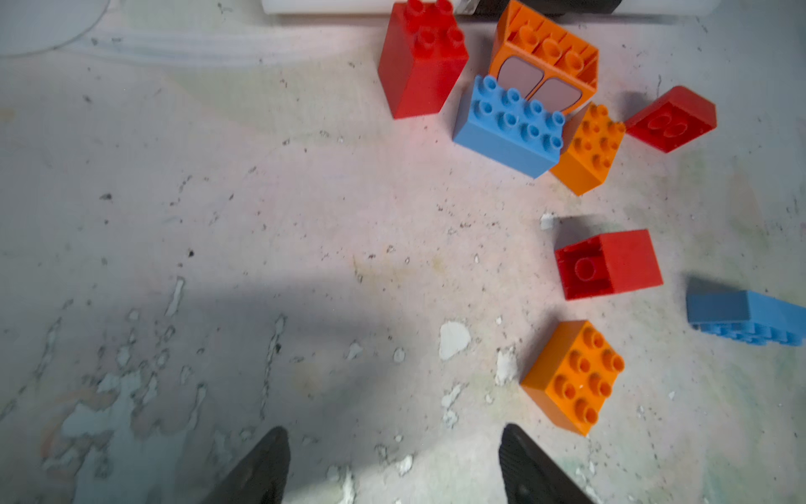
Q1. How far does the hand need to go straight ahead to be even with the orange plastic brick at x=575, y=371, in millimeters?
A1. 47

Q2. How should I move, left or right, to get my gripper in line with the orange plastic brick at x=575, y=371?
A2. right

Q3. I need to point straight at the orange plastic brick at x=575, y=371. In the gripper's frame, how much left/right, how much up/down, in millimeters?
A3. right by 95 / down by 23

